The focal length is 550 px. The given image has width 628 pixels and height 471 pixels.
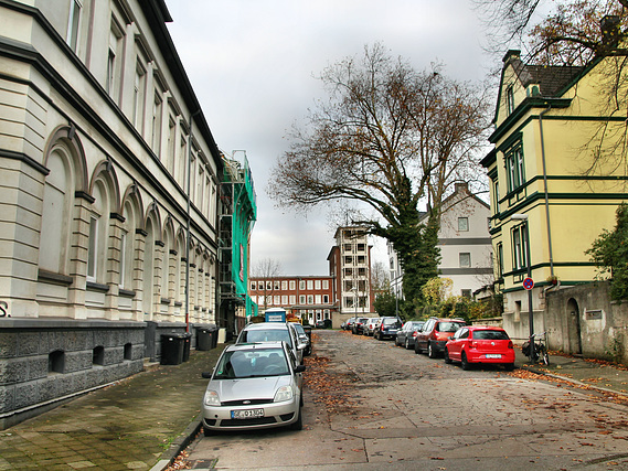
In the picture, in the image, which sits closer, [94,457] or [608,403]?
[94,457]

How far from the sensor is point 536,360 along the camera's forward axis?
18157mm

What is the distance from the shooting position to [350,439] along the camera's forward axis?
27.0 feet

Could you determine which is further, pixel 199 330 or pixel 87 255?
pixel 199 330

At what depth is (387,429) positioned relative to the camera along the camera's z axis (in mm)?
8864

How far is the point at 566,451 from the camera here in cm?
713

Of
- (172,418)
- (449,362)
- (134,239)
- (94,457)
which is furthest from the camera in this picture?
(449,362)

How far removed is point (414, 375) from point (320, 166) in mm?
19056

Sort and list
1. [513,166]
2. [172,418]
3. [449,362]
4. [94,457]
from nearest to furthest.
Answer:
[94,457], [172,418], [449,362], [513,166]

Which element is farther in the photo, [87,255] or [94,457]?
[87,255]

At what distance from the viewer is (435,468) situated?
652cm

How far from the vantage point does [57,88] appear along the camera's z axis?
11.1 meters

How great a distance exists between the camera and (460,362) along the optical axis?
19.6 m

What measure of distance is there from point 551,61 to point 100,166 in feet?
38.6

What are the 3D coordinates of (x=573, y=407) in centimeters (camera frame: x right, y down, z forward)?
(502, 333, 1057)

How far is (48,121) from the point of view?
10636 millimetres

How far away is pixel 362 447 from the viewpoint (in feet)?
25.4

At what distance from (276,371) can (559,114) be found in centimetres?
1929

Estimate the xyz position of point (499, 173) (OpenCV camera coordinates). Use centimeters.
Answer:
(952, -317, 2809)

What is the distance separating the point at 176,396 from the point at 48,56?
24.4ft

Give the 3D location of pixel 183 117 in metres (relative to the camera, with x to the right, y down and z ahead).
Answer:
(-5.86, -5.32, 24.89)

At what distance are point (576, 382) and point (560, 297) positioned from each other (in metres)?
7.24

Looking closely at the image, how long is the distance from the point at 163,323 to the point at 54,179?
396 inches
